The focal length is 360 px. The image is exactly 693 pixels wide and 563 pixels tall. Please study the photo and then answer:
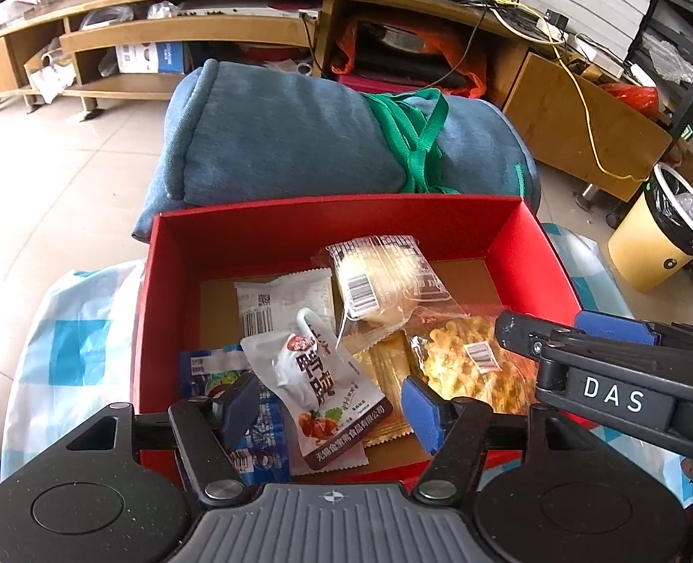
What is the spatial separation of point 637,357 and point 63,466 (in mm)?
151

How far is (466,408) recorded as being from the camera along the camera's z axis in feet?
0.311

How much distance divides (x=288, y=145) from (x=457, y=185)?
16.2 centimetres

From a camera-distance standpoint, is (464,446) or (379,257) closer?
(464,446)

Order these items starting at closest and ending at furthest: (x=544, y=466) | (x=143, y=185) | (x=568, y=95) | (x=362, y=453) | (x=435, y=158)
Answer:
(x=544, y=466)
(x=362, y=453)
(x=435, y=158)
(x=568, y=95)
(x=143, y=185)

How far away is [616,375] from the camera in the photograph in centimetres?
7.7

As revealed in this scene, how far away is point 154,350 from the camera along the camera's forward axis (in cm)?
18.3

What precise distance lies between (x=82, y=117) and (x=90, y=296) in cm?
97.2

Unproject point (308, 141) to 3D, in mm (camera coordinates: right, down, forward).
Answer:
(-28, -108, 264)

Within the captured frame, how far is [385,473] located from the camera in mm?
205

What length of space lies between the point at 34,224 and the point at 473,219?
0.873 metres

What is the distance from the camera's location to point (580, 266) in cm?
33.5

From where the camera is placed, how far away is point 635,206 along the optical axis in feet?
2.333

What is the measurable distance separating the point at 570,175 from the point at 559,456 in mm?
1183

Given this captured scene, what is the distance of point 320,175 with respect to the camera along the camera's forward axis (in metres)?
0.262

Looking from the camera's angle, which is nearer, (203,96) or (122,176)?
(203,96)

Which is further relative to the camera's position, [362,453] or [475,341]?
[475,341]

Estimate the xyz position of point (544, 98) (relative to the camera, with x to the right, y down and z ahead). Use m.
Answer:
(0.414, -0.385, 0.605)

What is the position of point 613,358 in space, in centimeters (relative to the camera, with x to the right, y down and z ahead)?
(7.9, 2.1, 8.4)

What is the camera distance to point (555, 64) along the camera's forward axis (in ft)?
1.765

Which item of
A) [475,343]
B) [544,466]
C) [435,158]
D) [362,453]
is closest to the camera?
[544,466]

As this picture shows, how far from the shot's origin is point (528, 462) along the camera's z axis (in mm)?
63

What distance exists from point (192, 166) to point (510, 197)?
0.244 meters
